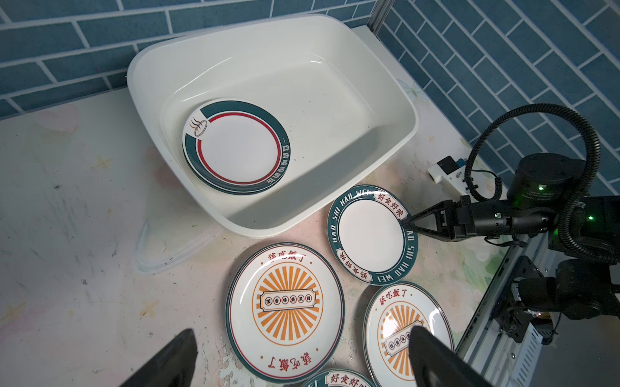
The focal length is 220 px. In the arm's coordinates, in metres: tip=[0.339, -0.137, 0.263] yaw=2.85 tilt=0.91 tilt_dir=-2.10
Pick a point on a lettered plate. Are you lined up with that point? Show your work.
Lettered plate: at (285, 304)
Spot straight below the gripper: (253, 312)
Error right in the picture ~ 0.047 m
Error up in the picture ~ 0.010 m
Picture right, in the arm's axes = (cos(yaw), sin(yaw)) = (cos(2.85), sin(2.85)) = (-0.958, 0.287)
Picture up, in the arm's axes = (-sin(yaw), cos(yaw)) = (-0.287, -0.958)
Move = error right * picture right + error up * picture up = 0.047 * (-0.958, 0.287) + 0.010 * (-0.287, -0.958) = (-0.048, 0.004) m
Target = tip + move = (0.339, -0.137) + (-0.048, 0.004) = (0.291, -0.133) m
Distance to move = sqrt((-0.048)**2 + 0.004**2) = 0.048 m
Lined up (within 0.02 m)? 0.048 >= 0.02, so no
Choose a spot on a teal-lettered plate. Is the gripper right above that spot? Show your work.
Teal-lettered plate: at (235, 139)
Spot straight below the gripper: (253, 312)
Error right in the picture ~ -0.054 m
Error up in the picture ~ 0.257 m
Picture right, in the arm's axes = (cos(yaw), sin(yaw)) = (cos(2.85), sin(2.85)) = (-0.958, 0.287)
Picture up, in the arm's axes = (-sin(yaw), cos(yaw)) = (-0.287, -0.958)
Move = error right * picture right + error up * picture up = -0.054 * (-0.958, 0.287) + 0.257 * (-0.287, -0.958) = (-0.022, -0.262) m
Target = tip + move = (0.339, -0.137) + (-0.022, -0.262) = (0.317, -0.399) m
Distance to move = sqrt((-0.022)**2 + (-0.262)**2) = 0.263 m
Lined up (within 0.02 m)? 0.263 >= 0.02, so no
